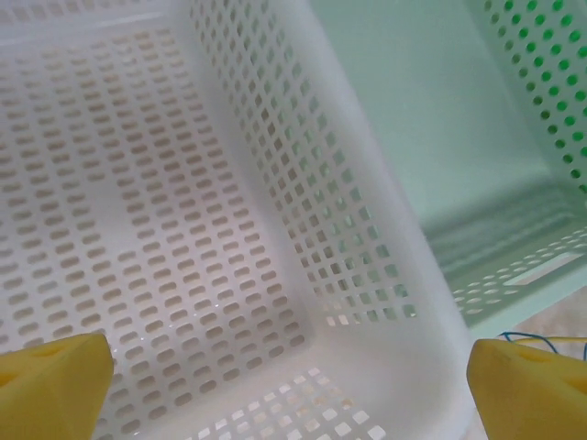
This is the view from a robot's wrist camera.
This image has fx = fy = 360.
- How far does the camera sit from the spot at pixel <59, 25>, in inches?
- About 9.4 in
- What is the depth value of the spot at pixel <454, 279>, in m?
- About 0.283 m
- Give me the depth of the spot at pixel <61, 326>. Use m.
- About 0.212 m
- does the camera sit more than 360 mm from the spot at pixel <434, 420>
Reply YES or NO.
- NO
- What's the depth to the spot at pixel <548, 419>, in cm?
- About 6.7 cm
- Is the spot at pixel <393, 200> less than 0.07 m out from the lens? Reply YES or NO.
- NO
